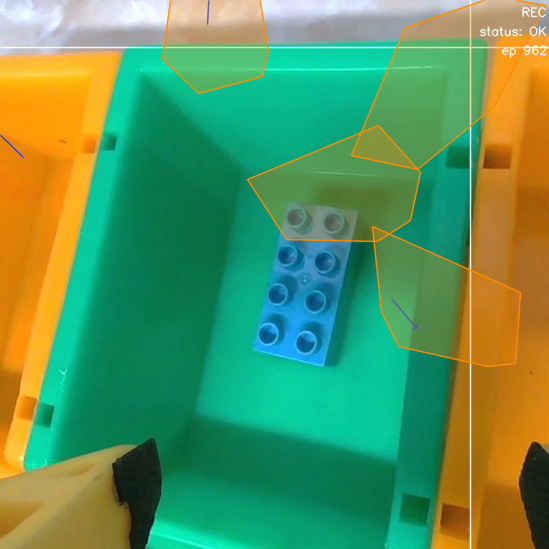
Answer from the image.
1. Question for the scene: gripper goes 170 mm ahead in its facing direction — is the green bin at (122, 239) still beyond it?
No.
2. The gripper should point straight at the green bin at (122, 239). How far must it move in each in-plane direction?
72 mm left and 20 mm up, then it's aligned.
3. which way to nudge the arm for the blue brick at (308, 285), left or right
I'd say left.
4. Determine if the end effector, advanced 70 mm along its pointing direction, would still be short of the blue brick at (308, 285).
Yes.
